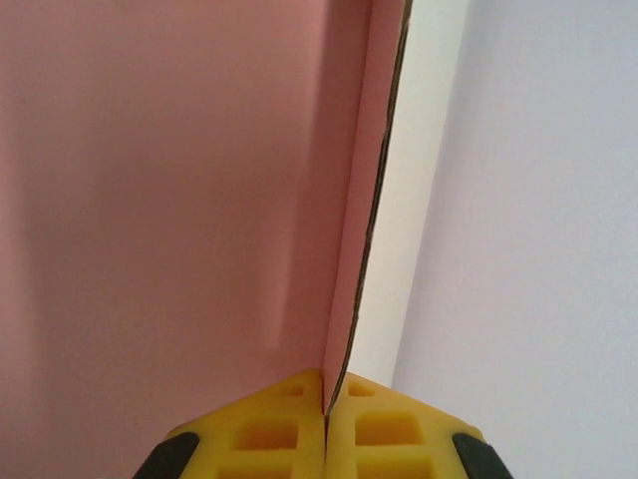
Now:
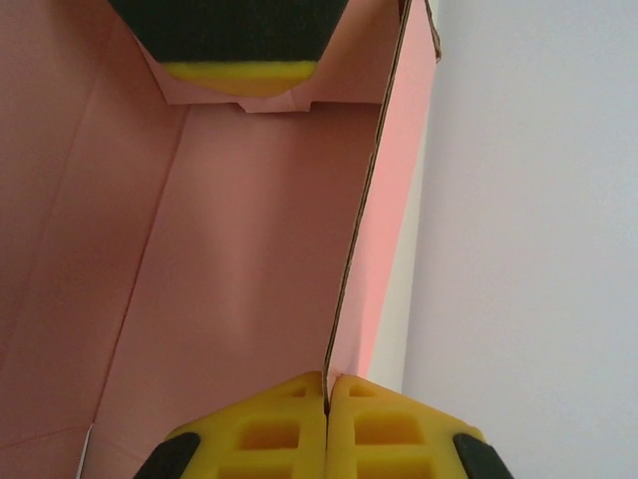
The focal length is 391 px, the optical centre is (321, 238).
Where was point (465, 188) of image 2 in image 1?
[480, 213]
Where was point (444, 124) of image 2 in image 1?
[464, 137]
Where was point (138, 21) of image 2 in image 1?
moved
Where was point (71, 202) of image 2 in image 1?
out of view
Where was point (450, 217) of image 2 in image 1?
[459, 244]
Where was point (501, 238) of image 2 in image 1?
[515, 276]
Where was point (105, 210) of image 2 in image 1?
out of view
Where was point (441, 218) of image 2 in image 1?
[448, 244]
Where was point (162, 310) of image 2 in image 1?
out of view
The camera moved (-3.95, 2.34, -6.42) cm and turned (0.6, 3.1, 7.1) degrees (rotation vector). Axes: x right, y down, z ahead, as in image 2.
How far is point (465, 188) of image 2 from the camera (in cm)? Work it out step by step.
In image 1: (480, 213)
Lens distortion: small
With the camera's turn undone = (480, 213) rotated by (-0.6, -3.1, -7.1) degrees = (452, 200)
Shift in x = 452 - 465 = -13 px
Pixels from centre = 452 - 321 = 131 px
Depth = (focal length * move right - pixels from centre * move ahead) / shift = (391 * (-3.95) - 131 * (-6.42)) / (-13) = (-1544.45 - (-841.02)) / (-13) = -703.43 / (-13) = 54.1 cm
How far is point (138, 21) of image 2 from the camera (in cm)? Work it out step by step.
In image 1: it moved, so can't triangulate
Depth: about 7.5 cm
